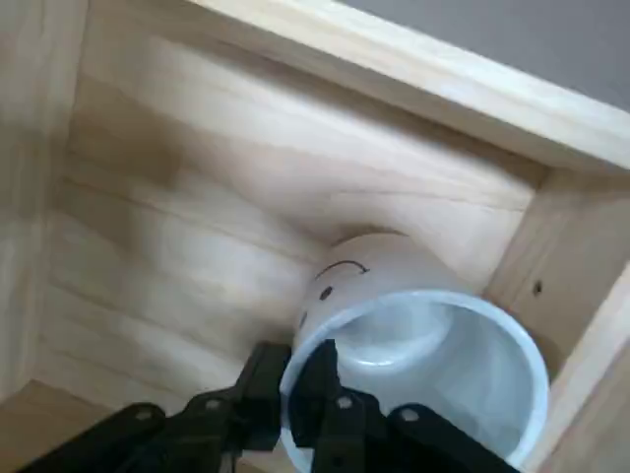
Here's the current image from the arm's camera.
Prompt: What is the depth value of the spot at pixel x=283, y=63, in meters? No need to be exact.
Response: 0.20 m

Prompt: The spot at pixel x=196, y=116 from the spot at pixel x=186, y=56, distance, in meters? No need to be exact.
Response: 0.03 m

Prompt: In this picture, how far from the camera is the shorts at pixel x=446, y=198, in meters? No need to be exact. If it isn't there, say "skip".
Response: skip

